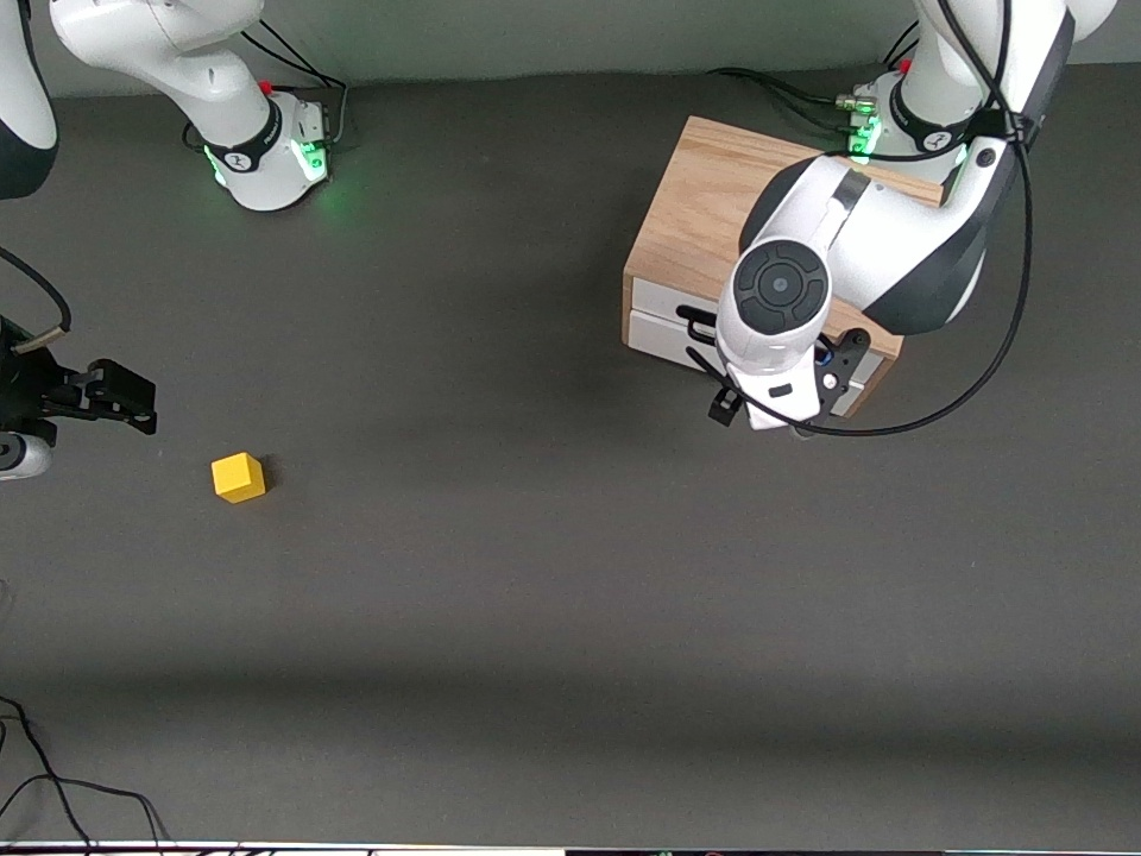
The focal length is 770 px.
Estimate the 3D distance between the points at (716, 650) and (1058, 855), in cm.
44.5
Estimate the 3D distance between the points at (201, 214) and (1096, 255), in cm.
140.6
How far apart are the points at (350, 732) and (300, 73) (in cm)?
108.3
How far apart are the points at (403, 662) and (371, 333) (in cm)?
48.9
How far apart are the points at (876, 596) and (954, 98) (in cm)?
67.9
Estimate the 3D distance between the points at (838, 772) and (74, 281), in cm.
132.5
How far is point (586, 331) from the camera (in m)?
1.17
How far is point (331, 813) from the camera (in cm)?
95.2
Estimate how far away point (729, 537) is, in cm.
104.9
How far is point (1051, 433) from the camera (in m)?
1.08
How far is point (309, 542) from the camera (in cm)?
106.9
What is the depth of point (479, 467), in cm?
110.1
